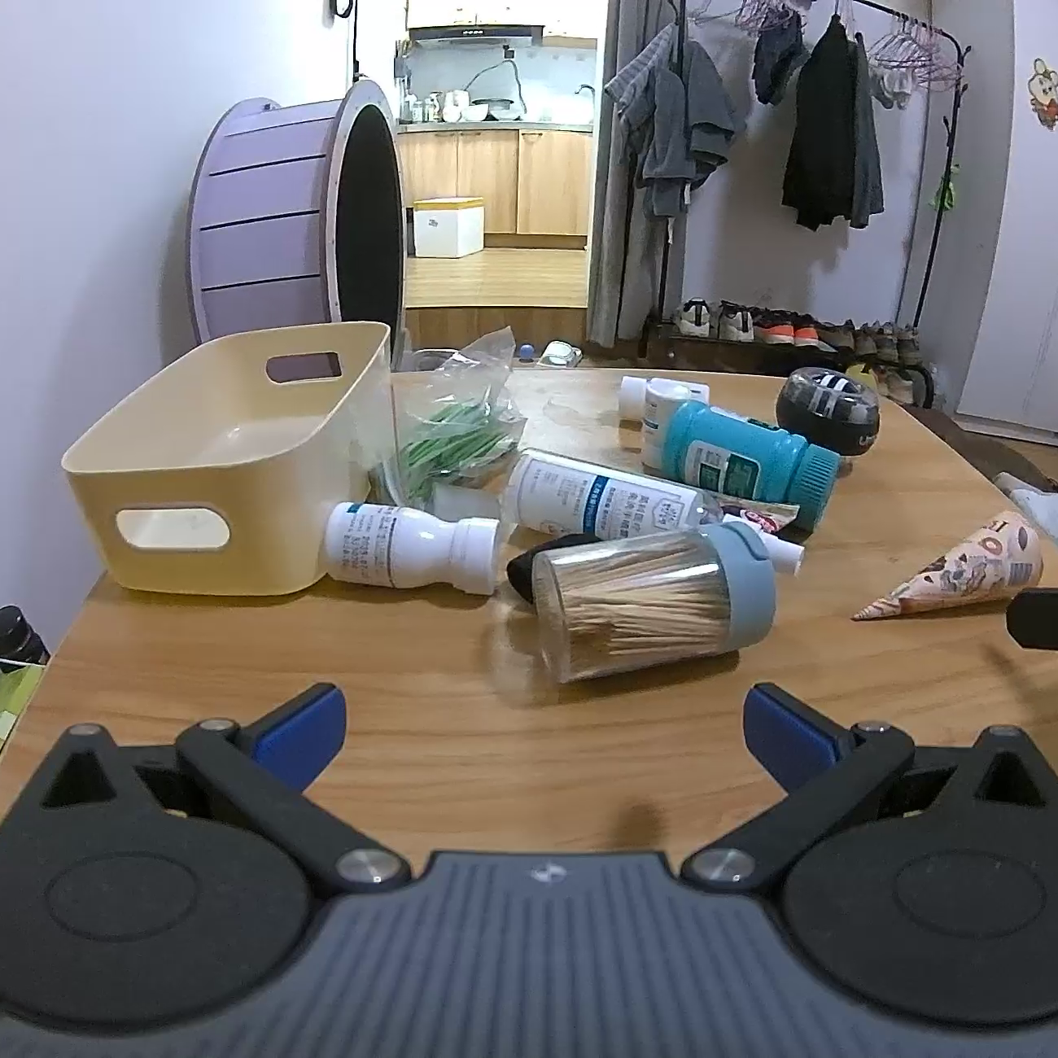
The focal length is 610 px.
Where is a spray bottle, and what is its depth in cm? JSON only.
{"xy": [603, 496], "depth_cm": 26.4}
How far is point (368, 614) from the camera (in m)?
0.245
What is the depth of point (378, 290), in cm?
161.3
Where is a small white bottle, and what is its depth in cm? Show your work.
Location: (408, 553)
Opposite edges: (406, 589), (415, 509)
Apparent span = √((415 - 406)² + (589 - 509)²) = 81 px
Real span ≈ 3.2 cm
Depth = focal length · real span / apparent span = 610 · 3.2 / 81 = 24.1 cm
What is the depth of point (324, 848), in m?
0.062
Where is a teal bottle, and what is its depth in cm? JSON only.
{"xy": [741, 455], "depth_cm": 30.0}
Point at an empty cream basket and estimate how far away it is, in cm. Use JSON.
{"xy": [286, 504], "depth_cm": 22.2}
